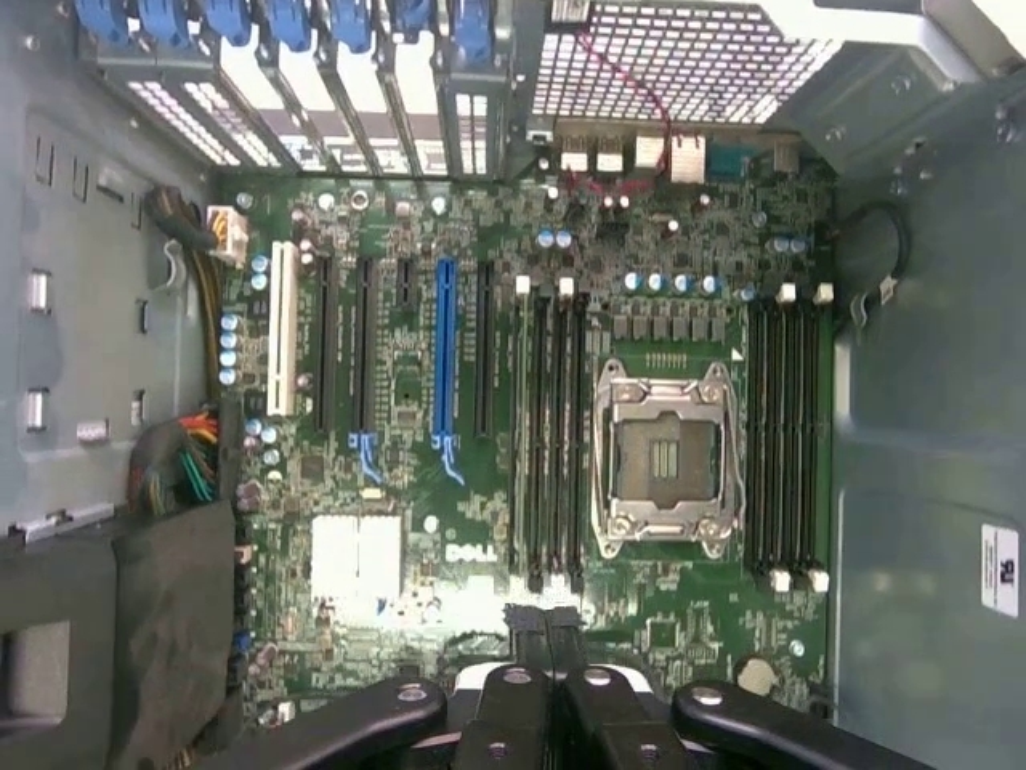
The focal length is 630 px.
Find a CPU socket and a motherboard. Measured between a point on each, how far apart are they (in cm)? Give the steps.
CPU socket: pixel (667, 477), depth ≈ 33.1 cm
Motherboard: pixel (536, 392), depth ≈ 32.9 cm
Gap across the image ≈ 8.2 cm
Depth gap = 33.1 - 32.9 = 0.2 cm
Total distance = √(gap across the image² + depth gap²) = √(8.2² + 0.2²) = 8.2 cm
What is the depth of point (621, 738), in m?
0.081
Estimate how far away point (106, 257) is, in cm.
24.0
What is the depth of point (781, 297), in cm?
32.1
